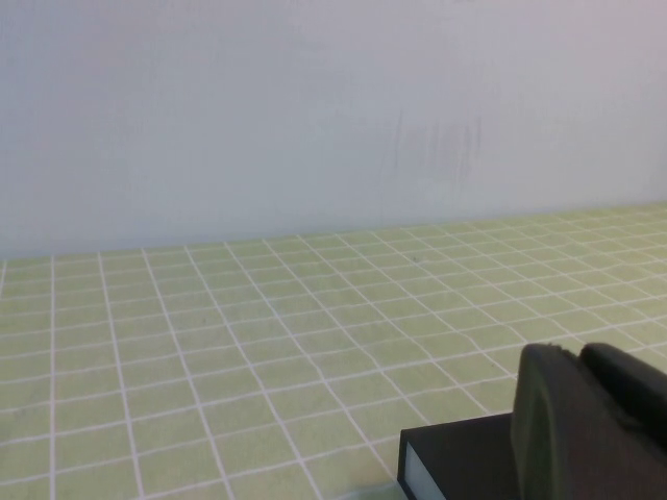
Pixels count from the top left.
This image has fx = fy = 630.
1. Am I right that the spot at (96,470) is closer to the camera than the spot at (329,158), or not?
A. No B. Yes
B. Yes
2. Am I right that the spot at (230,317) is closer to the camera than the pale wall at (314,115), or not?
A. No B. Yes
B. Yes
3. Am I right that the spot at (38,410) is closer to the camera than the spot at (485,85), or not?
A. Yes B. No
A. Yes
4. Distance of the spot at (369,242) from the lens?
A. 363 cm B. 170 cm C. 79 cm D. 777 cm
C. 79 cm
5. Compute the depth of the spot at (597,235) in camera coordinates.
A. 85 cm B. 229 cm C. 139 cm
A. 85 cm
